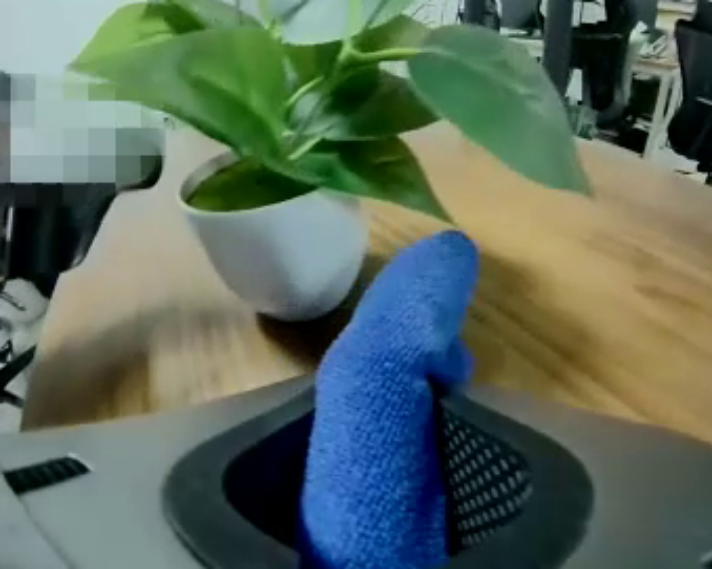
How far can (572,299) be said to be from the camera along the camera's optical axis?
0.551 ft

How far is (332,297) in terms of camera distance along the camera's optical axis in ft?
0.564

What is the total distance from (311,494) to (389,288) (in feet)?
0.212

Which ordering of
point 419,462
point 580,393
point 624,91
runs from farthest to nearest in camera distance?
1. point 624,91
2. point 580,393
3. point 419,462

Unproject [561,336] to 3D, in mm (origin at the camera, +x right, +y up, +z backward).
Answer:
(110, -33, -153)

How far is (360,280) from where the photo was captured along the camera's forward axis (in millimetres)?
208

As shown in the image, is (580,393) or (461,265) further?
(580,393)

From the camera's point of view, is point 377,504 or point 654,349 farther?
point 654,349

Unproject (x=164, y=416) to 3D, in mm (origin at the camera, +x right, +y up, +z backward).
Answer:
(-50, -36, -77)

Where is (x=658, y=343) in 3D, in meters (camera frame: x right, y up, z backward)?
(0.165, -0.041, -0.133)

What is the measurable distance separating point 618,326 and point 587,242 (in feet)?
0.257

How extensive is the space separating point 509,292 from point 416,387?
0.396 ft

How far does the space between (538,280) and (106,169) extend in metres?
0.252

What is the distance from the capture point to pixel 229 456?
0.216ft

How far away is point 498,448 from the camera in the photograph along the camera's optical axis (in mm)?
69

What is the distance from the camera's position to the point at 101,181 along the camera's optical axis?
132 mm

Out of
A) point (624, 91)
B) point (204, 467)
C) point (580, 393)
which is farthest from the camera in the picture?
point (624, 91)

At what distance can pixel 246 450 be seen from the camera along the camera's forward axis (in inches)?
2.73

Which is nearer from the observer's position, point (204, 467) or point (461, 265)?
point (204, 467)

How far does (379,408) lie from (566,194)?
0.890ft

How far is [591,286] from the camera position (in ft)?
0.561

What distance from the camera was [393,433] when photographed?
0.083 metres
